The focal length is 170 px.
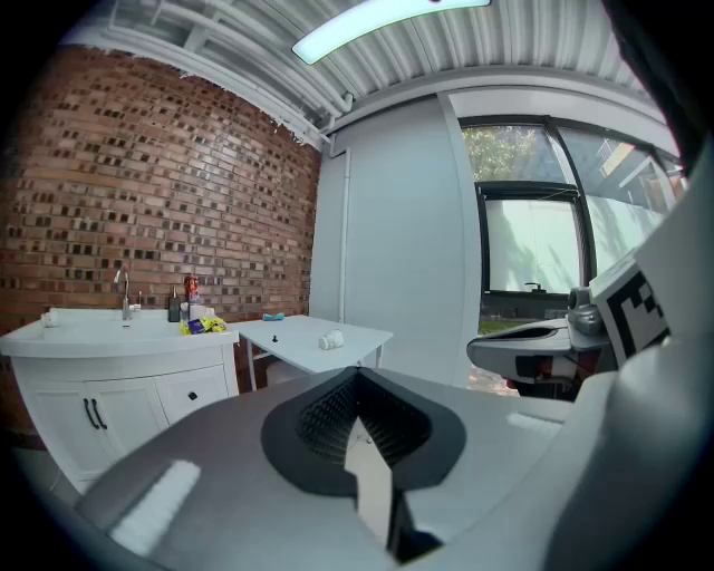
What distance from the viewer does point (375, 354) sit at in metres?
1.132

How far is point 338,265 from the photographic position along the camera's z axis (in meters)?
1.414

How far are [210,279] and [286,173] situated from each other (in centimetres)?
107.2

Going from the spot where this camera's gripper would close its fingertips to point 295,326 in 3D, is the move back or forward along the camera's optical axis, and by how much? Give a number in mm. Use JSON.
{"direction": "forward", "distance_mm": 849}

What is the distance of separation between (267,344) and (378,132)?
1.838m

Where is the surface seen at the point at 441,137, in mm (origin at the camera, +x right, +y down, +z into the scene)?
(639, -1097, 938)

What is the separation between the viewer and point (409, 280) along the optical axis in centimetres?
108.1

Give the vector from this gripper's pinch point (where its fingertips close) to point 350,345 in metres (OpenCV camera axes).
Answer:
(-0.029, 0.213, 0.594)

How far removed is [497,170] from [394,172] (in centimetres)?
84.4

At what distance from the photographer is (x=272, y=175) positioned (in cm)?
116.0

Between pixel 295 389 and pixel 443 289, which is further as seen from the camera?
pixel 443 289

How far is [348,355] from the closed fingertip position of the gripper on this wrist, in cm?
52.3

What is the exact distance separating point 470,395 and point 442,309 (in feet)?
3.353

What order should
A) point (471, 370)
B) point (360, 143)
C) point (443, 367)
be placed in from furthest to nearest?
point (360, 143), point (443, 367), point (471, 370)

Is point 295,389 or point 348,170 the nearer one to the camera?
point 295,389

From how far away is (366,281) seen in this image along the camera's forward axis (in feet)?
4.131

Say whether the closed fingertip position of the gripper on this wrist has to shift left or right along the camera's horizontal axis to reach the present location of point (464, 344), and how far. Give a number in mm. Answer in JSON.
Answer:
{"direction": "right", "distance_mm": 632}

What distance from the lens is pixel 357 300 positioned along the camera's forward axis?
1298 millimetres

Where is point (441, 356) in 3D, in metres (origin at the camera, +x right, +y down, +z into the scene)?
(0.540, 0.458, 0.948)

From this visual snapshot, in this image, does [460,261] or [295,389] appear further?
[460,261]

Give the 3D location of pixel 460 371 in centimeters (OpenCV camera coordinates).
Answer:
(63.6, 53.7, 86.0)

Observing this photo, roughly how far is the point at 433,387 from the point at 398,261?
1.103 metres

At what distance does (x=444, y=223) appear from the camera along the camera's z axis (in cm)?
96.0

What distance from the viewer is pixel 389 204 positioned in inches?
45.90

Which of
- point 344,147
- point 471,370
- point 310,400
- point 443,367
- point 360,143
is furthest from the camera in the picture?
point 344,147

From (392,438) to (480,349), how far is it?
0.122m

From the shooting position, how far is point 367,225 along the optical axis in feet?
4.150
